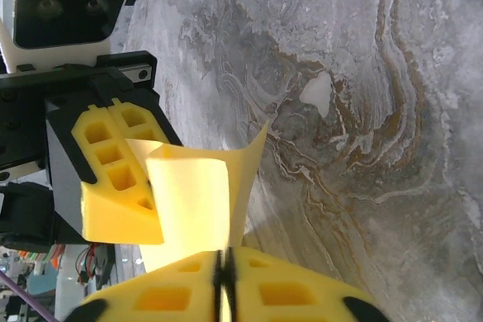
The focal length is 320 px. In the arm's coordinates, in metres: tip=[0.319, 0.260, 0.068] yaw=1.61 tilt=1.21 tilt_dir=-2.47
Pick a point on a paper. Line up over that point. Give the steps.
Paper: at (201, 186)
Spot straight below the gripper: (350, 265)
Gap right in the image ≈ -0.007 m
Gap up in the image ≈ 0.024 m
Image right, in the arm's axes = (cos(yaw), sin(yaw)) = (cos(1.61), sin(1.61)) = (-0.039, 0.999)
Image up, in the arm's axes = (-sin(yaw), cos(yaw)) = (-0.999, -0.039)
Move = gap right × image right + gap up × image up = -0.007 × (-0.039, 0.999) + 0.024 × (-0.999, -0.039) = (-0.024, -0.008) m
Goal = tip + move = (0.319, 0.260) + (-0.024, -0.008) = (0.295, 0.252) m
Length of the move = √((-0.024)² + (-0.008)²) = 0.025 m
Lined up before moving (within 0.02 m)? 0.025 ≥ 0.02, so no
